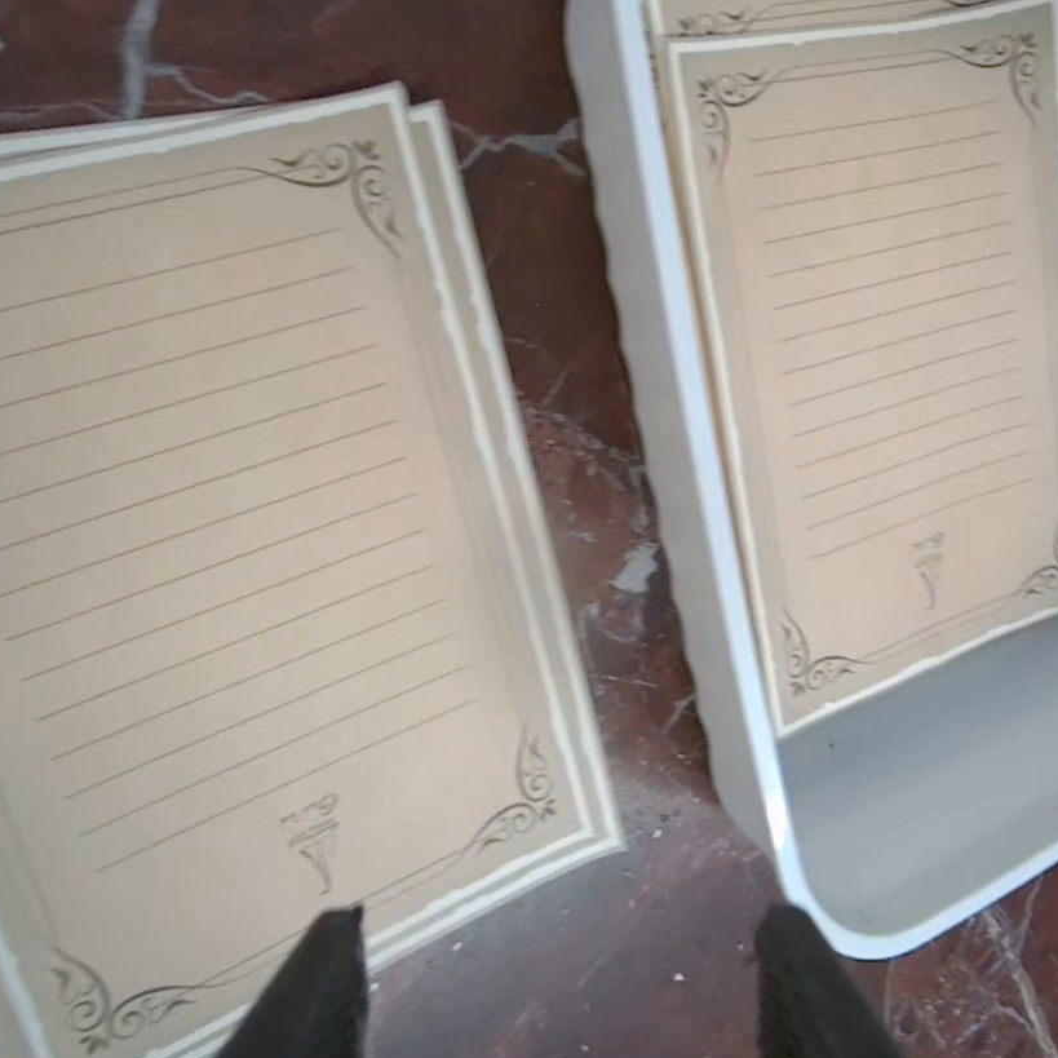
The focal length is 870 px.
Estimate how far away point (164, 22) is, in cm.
25.5
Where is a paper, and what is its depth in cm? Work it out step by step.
Position in the image: (864, 150)
Edge pixels: (860, 30), (940, 659)
Span in the image = √((940 - 860)² + (659 - 30)²) = 634 px
Real span ≈ 25.2 cm
Depth = focal length · real span / span in the image = 870 · 25.2 / 634 = 34.6 cm
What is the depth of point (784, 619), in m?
0.352
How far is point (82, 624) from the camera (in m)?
0.256
